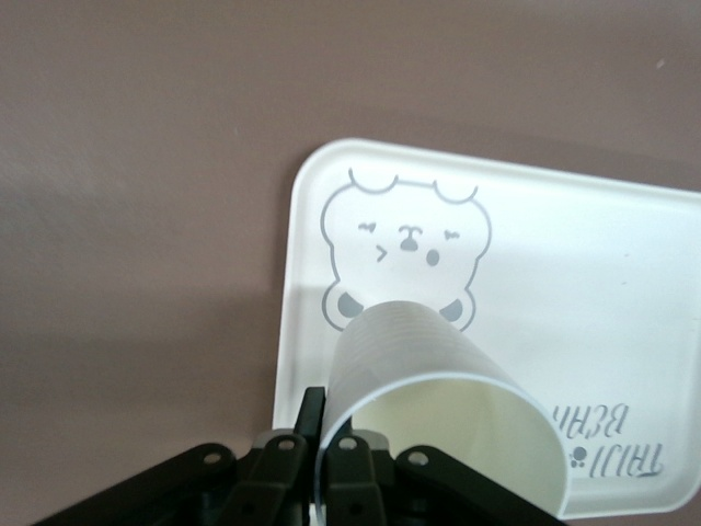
Which is the more faraway one, the tray @ (x=613, y=274) or point (x=346, y=334)? Tell me briefly. Answer: The tray @ (x=613, y=274) is the farther one.
In terms of distance to the camera, which is greater: point (x=592, y=387) or point (x=315, y=350)? Tell me briefly. Answer: Point (x=592, y=387), I'd say.
In this image, which is closer: point (x=296, y=270) or point (x=607, y=506)? Tell me briefly. Answer: Closer: point (x=296, y=270)
Estimate the distance between the camera and point (x=85, y=434). Tell me briefly. Answer: About 8.4 in from the camera.
Looking at this photo, what's the depth of point (x=237, y=78)? Tell me briefly. Answer: 8.5 in, roughly.
Tell me the distance between point (x=346, y=334) and the tray @ (x=613, y=274). Tell me briefly. Answer: They're about 7.8 in apart.
